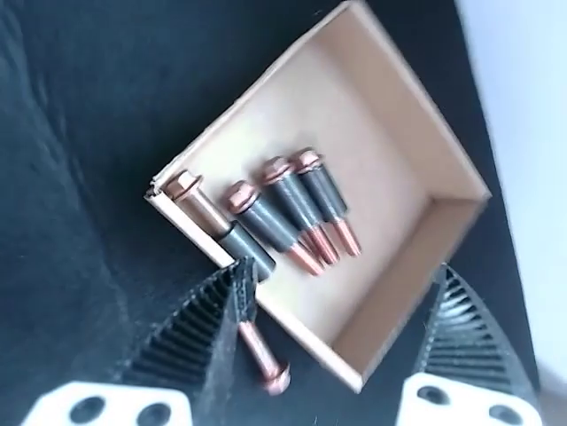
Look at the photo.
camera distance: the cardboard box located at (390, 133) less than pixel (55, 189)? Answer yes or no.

No

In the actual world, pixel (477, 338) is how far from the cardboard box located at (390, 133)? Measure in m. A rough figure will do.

About 0.21 meters, straight-line.

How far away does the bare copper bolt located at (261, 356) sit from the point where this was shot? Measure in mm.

About 242 millimeters.

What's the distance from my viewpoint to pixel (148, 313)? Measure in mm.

It's about 221 millimeters away.

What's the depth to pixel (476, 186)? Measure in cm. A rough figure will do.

Roughly 28 centimeters.

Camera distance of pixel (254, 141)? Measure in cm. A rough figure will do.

Somewhere near 24 centimeters.

